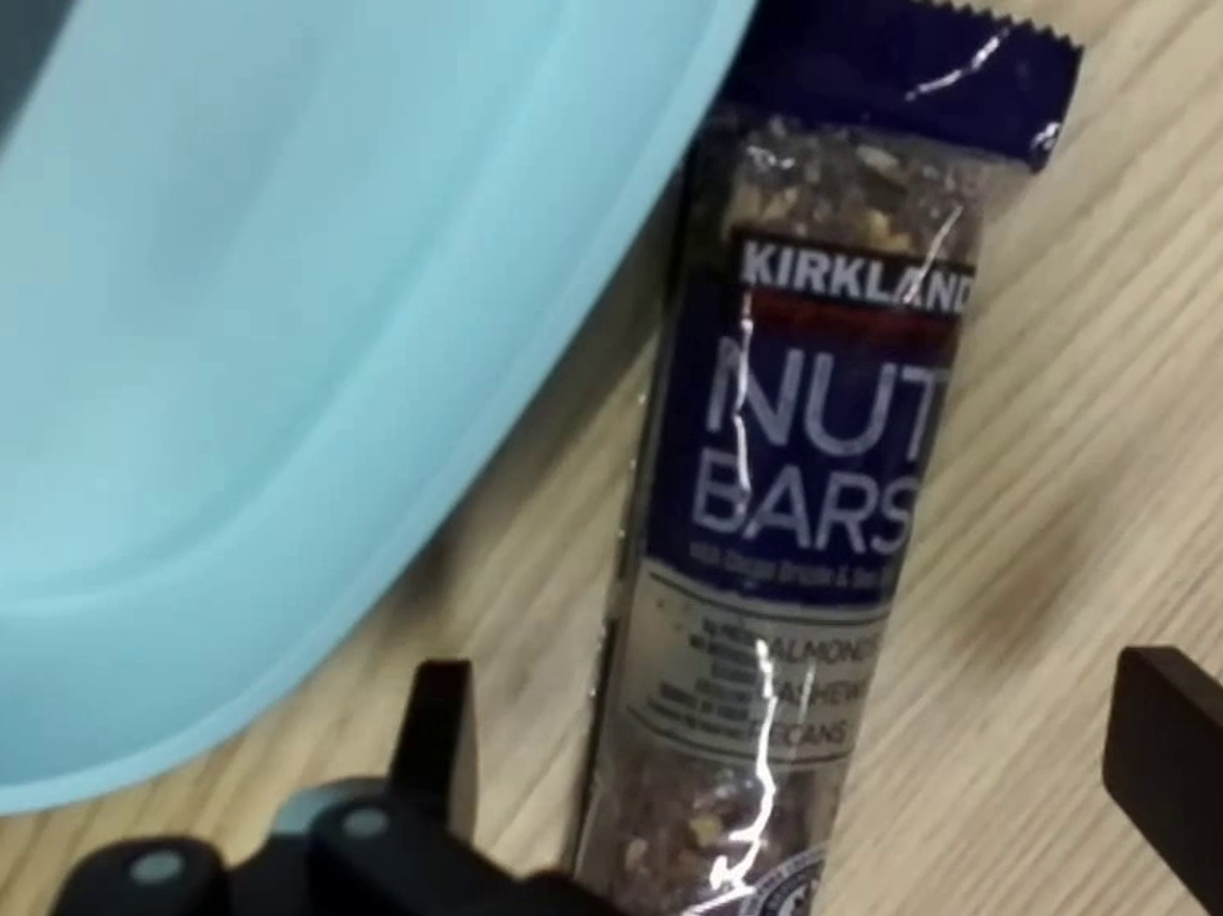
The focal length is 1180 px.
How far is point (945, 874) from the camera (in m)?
0.193
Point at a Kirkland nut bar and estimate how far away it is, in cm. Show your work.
Pixel: (894, 99)
Edges: (650, 426), (913, 509)
Size in the image = sqrt((913 - 650)**2 + (509 - 426)**2) = 276 px
Physical size ~ 3.6 cm
Distance = focal length * physical size / size in the image = 1180 * 3.6 / 276 = 15.4 cm
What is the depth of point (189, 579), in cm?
16.0
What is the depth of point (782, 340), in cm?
14.3
